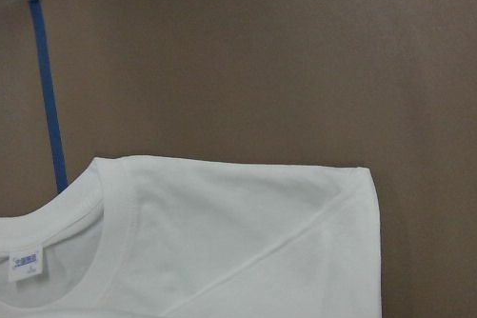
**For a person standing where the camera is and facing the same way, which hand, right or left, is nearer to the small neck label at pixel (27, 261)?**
left

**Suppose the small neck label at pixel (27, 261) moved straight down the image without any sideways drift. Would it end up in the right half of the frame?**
no

